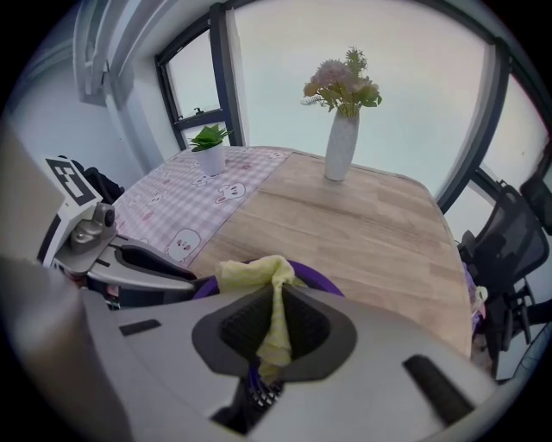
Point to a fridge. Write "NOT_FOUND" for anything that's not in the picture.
NOT_FOUND
